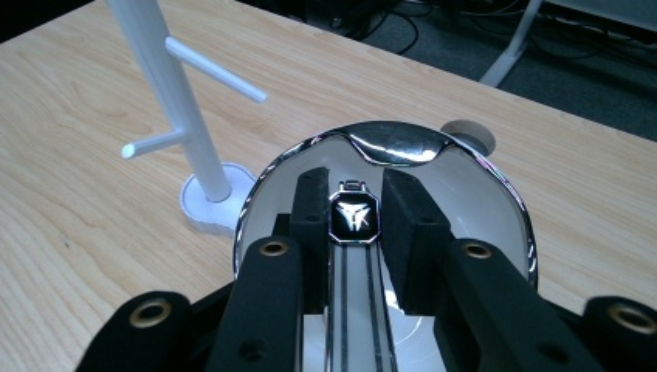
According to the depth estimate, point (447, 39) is 1573 millimetres from the camera.
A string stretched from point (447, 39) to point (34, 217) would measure 1684 millimetres.
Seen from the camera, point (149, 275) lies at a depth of 237 millimetres.
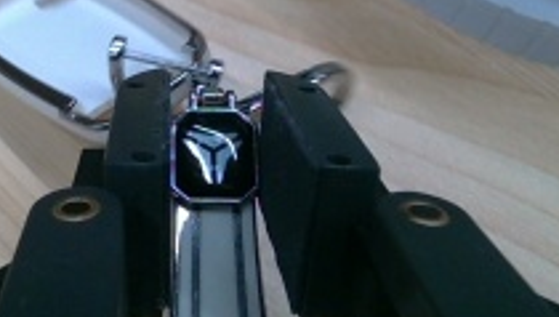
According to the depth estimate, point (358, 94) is 163 millimetres from the camera.
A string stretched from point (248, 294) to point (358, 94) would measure 91 millimetres.
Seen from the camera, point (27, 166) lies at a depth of 140 millimetres.
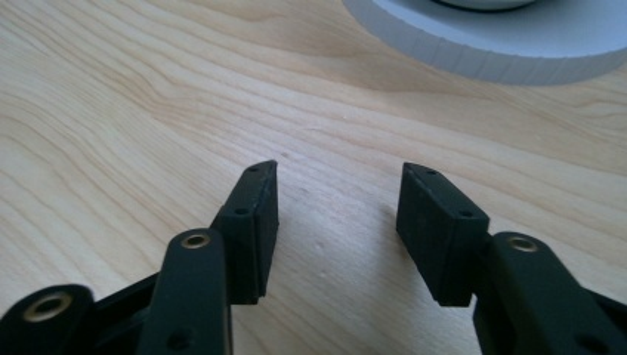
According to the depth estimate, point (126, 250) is 104 millimetres from the camera.
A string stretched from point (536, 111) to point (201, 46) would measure 153 millimetres.
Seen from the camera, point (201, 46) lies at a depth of 154 millimetres.
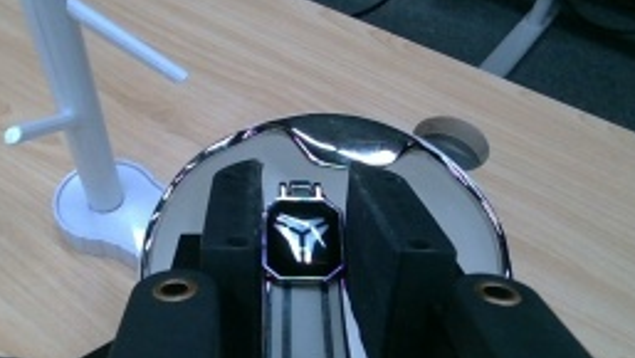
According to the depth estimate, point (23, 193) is 303 millimetres from the camera.
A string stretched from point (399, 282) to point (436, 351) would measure 12 millimetres.
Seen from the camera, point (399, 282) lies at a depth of 76 millimetres.
